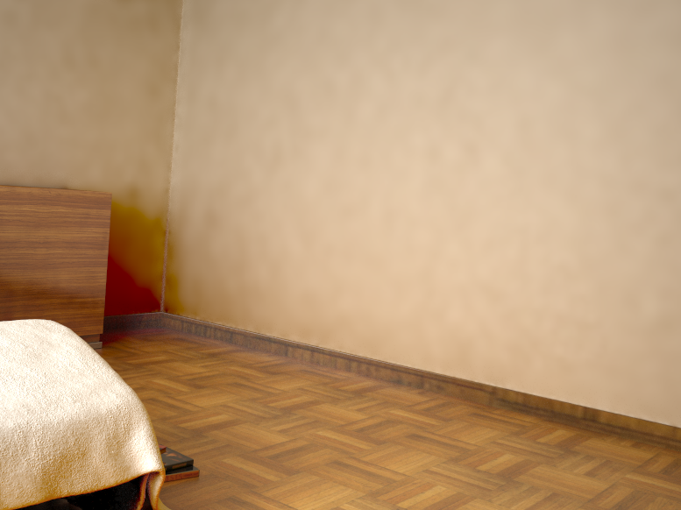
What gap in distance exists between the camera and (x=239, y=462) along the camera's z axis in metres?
2.74

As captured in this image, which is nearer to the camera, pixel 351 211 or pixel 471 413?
pixel 471 413

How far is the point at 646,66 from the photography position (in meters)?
3.35

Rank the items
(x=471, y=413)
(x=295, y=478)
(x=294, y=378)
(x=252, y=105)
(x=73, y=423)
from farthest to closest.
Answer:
(x=252, y=105)
(x=294, y=378)
(x=471, y=413)
(x=295, y=478)
(x=73, y=423)

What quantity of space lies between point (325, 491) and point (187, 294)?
112 inches

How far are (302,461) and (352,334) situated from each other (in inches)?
61.7

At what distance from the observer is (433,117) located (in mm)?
3991

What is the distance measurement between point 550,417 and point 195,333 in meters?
2.42

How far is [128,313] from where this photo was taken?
5090 mm

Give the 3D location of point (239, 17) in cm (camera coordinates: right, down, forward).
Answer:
(-64, -152, 484)

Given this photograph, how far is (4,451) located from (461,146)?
273 cm

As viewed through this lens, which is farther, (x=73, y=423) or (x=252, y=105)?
(x=252, y=105)

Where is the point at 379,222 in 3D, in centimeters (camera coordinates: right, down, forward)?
(21, -18, 421)

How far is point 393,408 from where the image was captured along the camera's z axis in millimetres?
3619

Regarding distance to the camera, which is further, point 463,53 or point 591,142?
point 463,53

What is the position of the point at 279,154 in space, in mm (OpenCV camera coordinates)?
(-371, -607, 4645)

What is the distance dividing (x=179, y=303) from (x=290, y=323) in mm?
998

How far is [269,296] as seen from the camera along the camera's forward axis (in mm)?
4704

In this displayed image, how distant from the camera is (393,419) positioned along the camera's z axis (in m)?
3.44

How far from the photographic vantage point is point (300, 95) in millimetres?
4541

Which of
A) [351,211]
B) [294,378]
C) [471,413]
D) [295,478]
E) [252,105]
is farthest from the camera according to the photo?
[252,105]

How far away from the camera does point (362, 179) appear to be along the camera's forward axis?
14.0 ft

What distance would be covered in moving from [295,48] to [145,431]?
3.05 meters
